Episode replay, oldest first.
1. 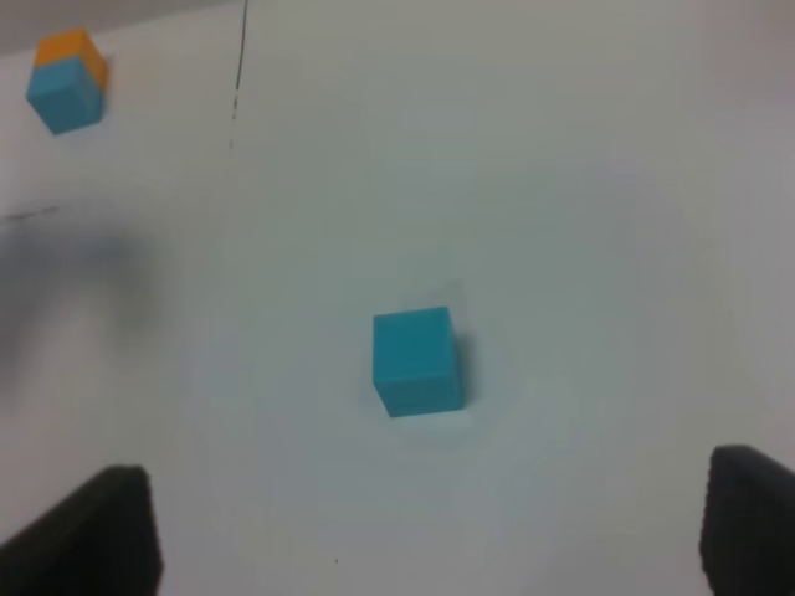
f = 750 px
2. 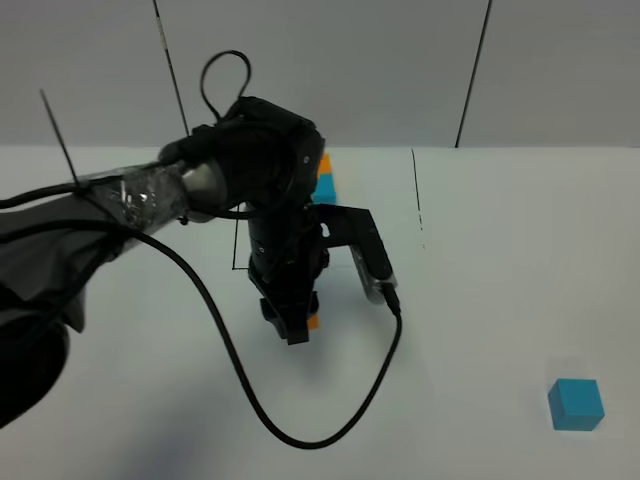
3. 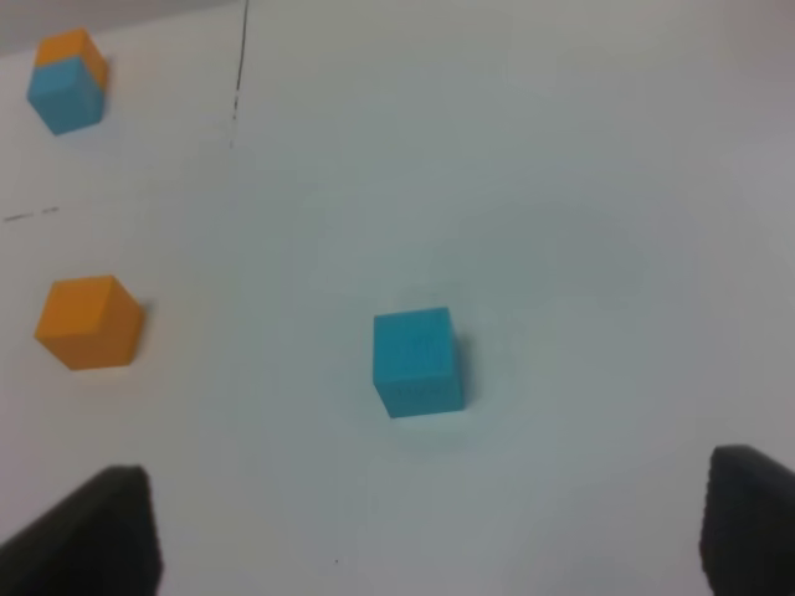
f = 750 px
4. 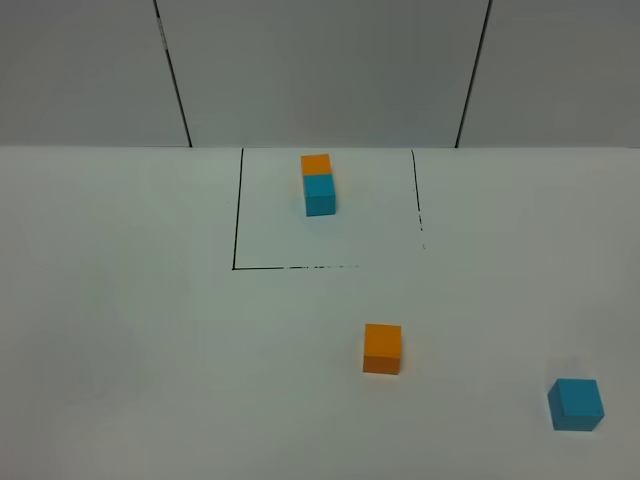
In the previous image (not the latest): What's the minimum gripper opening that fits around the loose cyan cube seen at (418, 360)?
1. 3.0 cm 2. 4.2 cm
2. 4.2 cm
